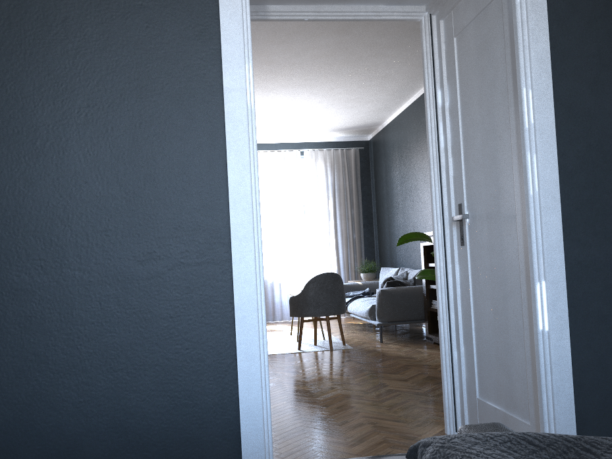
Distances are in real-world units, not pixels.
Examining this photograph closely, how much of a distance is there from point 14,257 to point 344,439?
1.89 meters

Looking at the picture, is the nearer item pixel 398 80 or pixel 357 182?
pixel 398 80

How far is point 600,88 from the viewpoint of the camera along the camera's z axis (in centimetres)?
218

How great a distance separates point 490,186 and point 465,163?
286 millimetres

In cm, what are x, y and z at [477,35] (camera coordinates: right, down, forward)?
(77, -87, 266)

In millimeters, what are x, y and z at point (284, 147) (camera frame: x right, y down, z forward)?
(-364, -1364, 9797)

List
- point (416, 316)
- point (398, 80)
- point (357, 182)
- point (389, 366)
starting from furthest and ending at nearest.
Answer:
point (357, 182) > point (398, 80) > point (416, 316) > point (389, 366)

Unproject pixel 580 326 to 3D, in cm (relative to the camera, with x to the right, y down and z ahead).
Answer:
(99, 35, 211)

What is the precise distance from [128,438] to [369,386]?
2.62 metres

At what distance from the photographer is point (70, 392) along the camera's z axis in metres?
1.85

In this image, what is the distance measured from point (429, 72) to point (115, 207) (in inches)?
74.2

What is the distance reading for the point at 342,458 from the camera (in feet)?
8.90

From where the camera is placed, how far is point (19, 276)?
1.86 meters

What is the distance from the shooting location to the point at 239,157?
1950 millimetres

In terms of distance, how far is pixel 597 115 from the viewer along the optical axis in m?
2.18

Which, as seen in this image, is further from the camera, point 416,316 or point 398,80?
point 398,80

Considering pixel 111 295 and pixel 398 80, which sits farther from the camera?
pixel 398 80

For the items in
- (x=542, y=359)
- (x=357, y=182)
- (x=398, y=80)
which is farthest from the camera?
(x=357, y=182)

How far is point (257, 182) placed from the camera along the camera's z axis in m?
1.98

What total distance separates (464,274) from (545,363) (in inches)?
33.6

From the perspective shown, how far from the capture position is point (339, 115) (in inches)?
331

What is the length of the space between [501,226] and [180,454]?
1.58 m

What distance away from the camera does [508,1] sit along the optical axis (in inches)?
92.9
